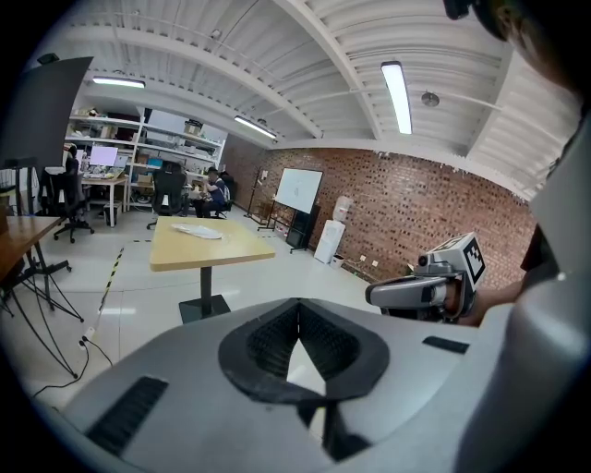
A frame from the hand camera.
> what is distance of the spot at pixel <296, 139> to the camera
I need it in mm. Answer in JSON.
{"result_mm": 3573}
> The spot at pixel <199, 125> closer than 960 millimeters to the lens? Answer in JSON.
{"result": false}
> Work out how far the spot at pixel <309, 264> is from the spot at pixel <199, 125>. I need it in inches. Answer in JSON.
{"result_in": 155.5}
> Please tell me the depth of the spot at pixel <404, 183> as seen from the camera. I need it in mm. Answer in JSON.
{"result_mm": 2016}
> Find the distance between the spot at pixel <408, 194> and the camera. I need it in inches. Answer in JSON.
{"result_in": 78.3}
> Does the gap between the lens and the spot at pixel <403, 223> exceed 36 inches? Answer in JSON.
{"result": true}
